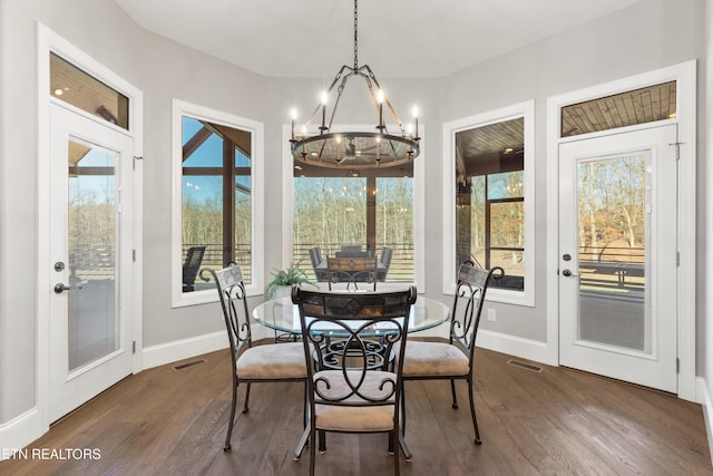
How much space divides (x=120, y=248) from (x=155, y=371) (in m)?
1.15

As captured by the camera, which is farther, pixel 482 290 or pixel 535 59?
pixel 535 59

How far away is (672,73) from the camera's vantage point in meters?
2.77

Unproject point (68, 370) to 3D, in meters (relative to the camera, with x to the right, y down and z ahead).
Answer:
(-1.98, 0.91, 2.48)

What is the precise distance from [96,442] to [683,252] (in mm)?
4211

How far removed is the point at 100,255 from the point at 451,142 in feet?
11.9

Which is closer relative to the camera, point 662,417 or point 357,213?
point 662,417

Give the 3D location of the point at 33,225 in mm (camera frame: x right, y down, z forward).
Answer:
(-1959, -74, 2189)

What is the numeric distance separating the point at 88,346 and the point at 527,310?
12.6 feet

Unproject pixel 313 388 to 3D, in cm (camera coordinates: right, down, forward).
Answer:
(-19, 67, 161)

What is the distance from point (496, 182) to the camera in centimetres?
395

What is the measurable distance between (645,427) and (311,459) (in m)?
2.18

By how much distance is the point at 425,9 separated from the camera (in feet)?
10.0

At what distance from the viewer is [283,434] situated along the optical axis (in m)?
2.23

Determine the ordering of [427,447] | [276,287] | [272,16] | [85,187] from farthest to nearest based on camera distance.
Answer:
[276,287] → [272,16] → [85,187] → [427,447]

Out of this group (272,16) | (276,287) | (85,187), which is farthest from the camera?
(276,287)

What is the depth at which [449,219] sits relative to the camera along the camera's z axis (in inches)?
166

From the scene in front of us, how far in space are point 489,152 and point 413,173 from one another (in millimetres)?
877

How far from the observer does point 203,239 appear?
3850 millimetres

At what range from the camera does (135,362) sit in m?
3.19

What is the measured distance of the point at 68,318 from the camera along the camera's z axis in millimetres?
2496

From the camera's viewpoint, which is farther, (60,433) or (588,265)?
(588,265)

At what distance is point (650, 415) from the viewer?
8.07ft
